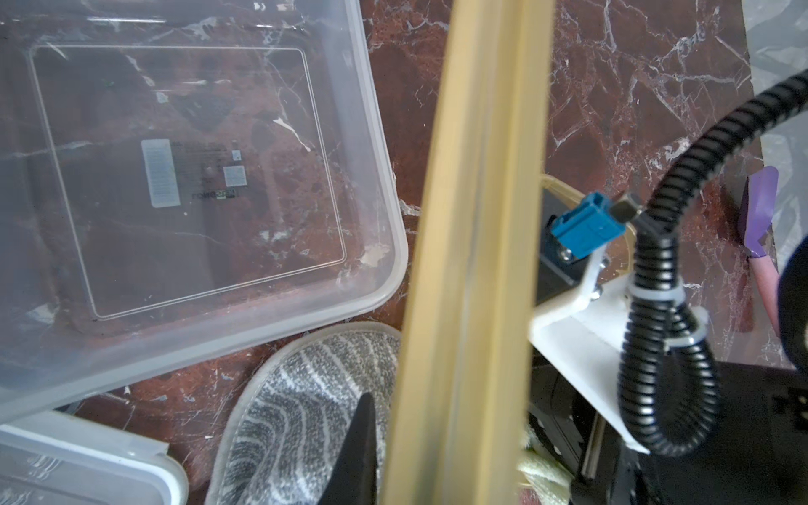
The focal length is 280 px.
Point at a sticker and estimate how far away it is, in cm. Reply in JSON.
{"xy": [161, 176], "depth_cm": 15.8}
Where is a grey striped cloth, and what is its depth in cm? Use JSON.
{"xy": [343, 348], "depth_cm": 17.6}
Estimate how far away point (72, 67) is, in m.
0.15
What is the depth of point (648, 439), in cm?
9.1
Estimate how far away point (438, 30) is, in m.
0.22
